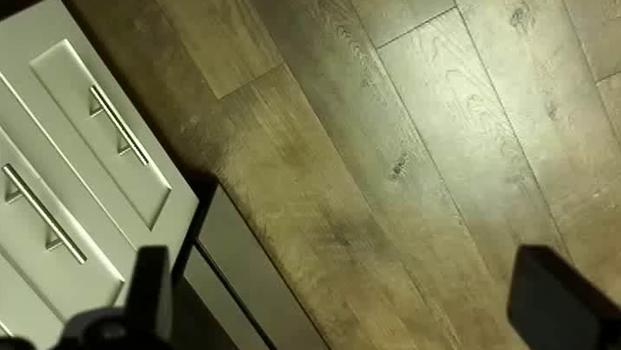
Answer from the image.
**What's the depth to the spot at pixel (446,190)?**
1.35 m.

**Say how far the spot at pixel (492,272) is from the spot at pixel (395,34).**
0.58 m.

**How far away does the spot at pixel (253,96) sit from the point where this was shot?**
1.27 m.

**Which is further into the scene, the spot at pixel (492,272) or the spot at pixel (211,221)?**
The spot at pixel (492,272).

**Depth of the spot at pixel (395,34) from the viewer?**
1.21 m.

**From the viewpoint of this shot, is the spot at pixel (408,159) under 2.6 m away?**
Yes.

**the depth at the spot at pixel (614,46)?**
1.22 m.

